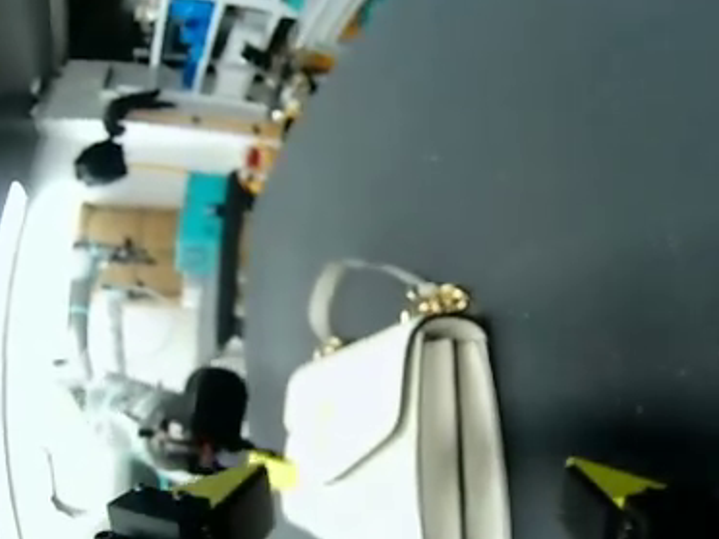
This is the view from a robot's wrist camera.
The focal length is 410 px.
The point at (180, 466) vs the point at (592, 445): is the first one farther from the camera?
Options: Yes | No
Yes
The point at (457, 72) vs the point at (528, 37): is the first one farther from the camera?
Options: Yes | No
Yes
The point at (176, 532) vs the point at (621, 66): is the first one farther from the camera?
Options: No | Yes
No
